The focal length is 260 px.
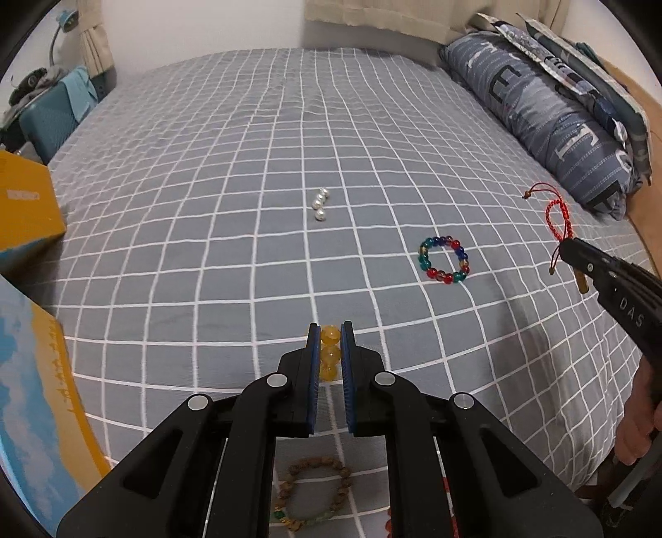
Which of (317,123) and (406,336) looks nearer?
(406,336)

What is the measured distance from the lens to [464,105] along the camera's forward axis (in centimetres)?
63.1

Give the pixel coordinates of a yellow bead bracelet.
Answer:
(330,352)

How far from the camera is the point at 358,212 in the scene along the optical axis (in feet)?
0.910

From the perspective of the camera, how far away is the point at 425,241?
256 millimetres

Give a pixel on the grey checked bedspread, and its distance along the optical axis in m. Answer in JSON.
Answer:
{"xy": [248, 174], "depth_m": 0.307}

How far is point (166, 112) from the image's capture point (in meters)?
0.456

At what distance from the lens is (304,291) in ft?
0.703

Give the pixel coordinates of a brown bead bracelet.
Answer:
(315, 493)

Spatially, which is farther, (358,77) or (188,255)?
(358,77)

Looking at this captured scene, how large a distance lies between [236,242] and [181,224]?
0.078m

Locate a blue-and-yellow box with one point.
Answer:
[33, 397]

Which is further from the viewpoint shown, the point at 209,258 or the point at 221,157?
the point at 221,157

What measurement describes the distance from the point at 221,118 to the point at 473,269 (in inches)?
20.59

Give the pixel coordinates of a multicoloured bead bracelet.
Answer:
(444,260)

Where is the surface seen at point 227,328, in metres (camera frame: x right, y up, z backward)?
(-0.081, -0.045, -0.188)

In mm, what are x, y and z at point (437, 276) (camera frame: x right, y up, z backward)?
(105, -5, -233)

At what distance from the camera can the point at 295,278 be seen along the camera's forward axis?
0.726 ft

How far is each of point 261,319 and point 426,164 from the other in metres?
0.346

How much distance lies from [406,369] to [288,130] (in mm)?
408

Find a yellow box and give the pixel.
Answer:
[25, 207]

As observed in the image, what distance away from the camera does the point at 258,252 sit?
23.5cm

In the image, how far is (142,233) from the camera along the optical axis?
0.770ft
